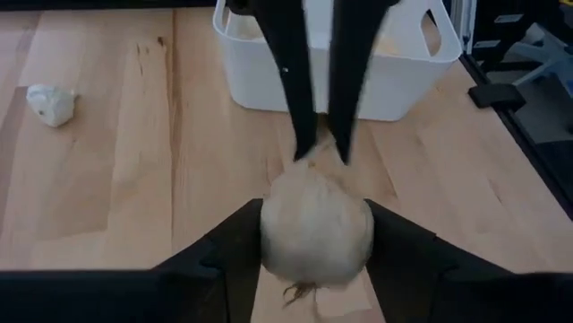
Is the garlic bulb seen at (x=317, y=221) more than 10 millimetres in width? Write 1 for yes and 0 for no. 1
What is the distance between the camera and the garlic bulb seen at (x=317, y=221)? Use millimeters. No need to be exact. Digits only. 85
